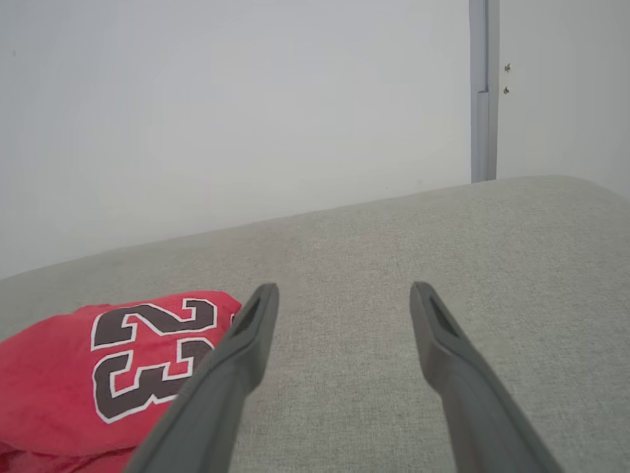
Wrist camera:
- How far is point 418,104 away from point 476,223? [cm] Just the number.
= 31.7
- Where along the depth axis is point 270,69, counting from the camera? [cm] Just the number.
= 57.0
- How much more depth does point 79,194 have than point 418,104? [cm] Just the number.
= 13.7
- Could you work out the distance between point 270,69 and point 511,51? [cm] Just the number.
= 43.3
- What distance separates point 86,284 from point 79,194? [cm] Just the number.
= 33.3
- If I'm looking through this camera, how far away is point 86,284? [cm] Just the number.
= 48.1
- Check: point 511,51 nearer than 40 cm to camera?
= No.
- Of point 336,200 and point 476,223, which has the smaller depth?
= point 476,223
